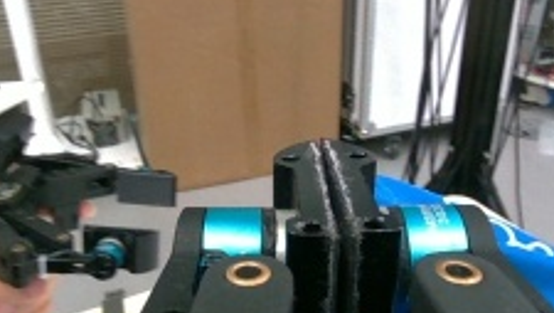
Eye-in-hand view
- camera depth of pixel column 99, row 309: 0.50 metres
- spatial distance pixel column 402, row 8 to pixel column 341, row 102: 0.40 metres
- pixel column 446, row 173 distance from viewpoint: 1.40 metres
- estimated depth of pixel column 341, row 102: 2.04 metres
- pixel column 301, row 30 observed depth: 1.83 metres
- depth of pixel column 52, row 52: 2.34 metres
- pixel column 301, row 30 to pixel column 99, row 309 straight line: 1.46 metres
